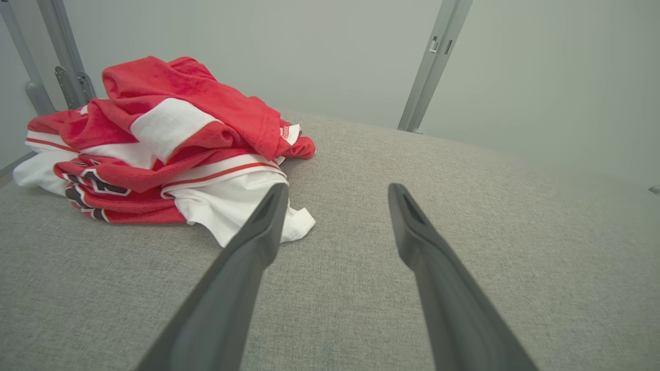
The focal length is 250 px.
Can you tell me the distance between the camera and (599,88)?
62.8 cm

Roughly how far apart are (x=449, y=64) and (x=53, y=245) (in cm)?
76.7

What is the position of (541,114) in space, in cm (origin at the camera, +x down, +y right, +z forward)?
(-17.9, 59.9, 69.3)

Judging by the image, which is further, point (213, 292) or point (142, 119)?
point (142, 119)

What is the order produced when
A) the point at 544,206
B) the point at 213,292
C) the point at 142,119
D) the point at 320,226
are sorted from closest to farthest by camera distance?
1. the point at 213,292
2. the point at 142,119
3. the point at 320,226
4. the point at 544,206

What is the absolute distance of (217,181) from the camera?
198mm

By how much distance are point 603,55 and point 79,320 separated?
3.324 ft

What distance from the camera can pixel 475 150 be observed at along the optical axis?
1.362 ft

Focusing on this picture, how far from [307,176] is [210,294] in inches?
8.73

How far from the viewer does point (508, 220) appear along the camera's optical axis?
0.928 feet

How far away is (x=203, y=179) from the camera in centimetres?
20.0

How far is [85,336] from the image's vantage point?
0.463 ft

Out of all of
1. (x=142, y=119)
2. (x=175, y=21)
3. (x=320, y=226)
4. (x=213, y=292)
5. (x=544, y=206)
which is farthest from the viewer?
(x=175, y=21)

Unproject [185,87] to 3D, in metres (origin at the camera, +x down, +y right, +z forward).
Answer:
(-0.080, -0.128, 0.218)

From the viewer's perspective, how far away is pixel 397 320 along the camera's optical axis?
18.1 cm

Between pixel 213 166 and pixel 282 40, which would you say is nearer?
pixel 213 166

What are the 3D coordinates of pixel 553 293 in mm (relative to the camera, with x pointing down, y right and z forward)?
(106, 202, 217)

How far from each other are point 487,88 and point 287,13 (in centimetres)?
54.6

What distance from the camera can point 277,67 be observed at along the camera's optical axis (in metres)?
0.649

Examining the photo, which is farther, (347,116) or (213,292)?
(347,116)

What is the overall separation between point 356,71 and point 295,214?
1.793 feet

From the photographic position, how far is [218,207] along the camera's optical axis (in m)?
0.197

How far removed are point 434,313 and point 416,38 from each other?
68.2 centimetres
